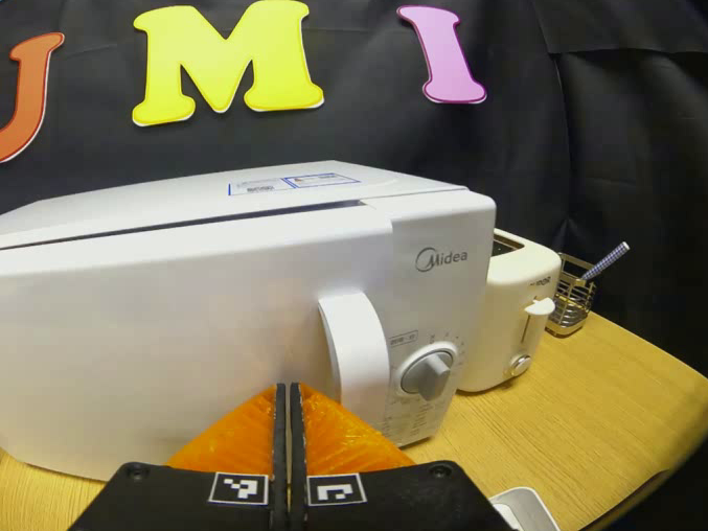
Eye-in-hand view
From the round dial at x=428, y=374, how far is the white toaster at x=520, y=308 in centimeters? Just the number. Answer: 14.1
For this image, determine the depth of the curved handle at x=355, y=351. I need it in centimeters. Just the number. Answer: 12.7
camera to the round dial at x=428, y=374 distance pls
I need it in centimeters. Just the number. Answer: 18.3
